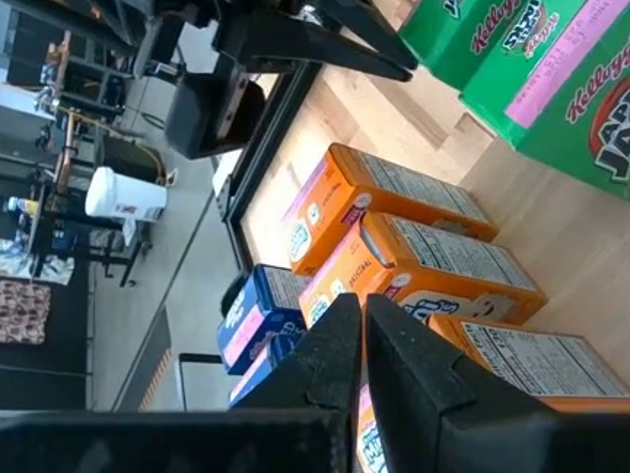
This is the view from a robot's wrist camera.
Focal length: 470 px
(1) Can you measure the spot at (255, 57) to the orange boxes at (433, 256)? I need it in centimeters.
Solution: They're about 12.9 centimeters apart.
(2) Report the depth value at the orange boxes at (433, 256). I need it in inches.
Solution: Depth: 9.2 inches.
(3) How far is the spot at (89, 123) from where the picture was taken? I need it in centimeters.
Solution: It's 498.5 centimeters away.
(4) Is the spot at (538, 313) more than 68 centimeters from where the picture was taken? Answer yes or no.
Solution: No
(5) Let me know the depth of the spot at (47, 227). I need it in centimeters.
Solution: Roughly 403.0 centimeters.
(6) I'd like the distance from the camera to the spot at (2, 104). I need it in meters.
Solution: That's 4.827 meters.
